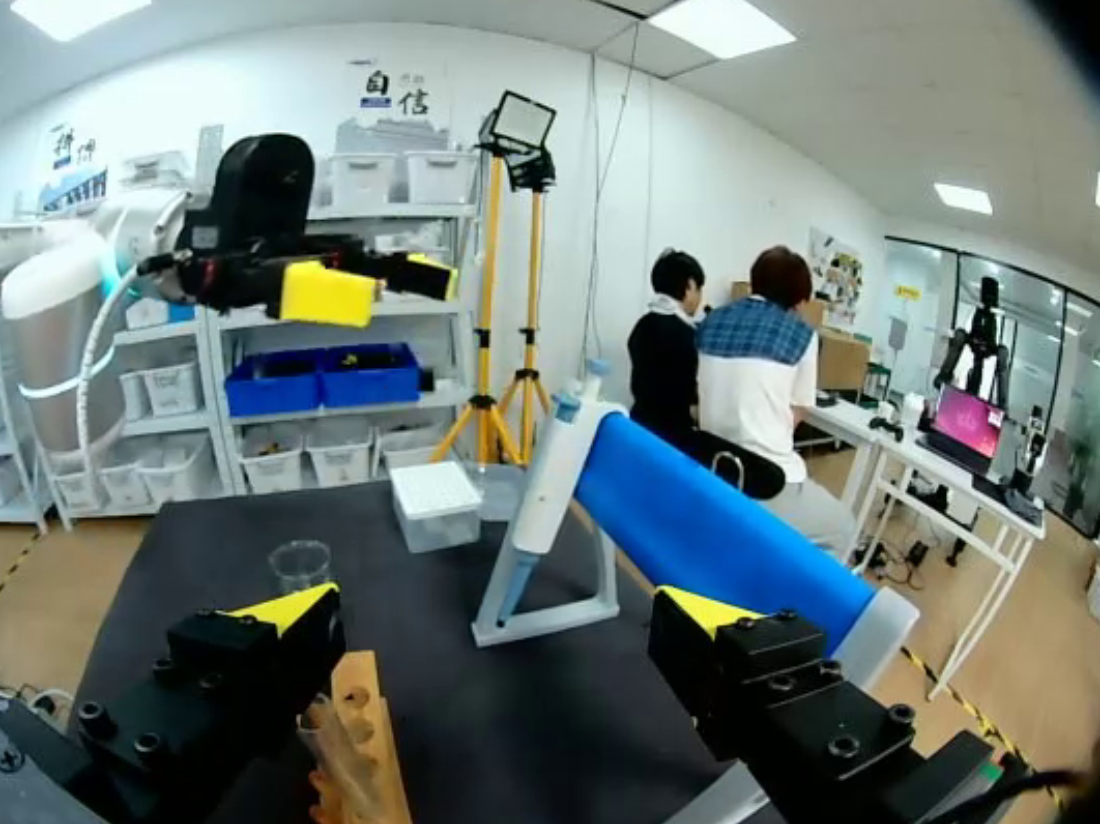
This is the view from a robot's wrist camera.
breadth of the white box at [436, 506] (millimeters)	110
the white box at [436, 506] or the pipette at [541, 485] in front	pipette
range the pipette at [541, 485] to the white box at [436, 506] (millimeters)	284
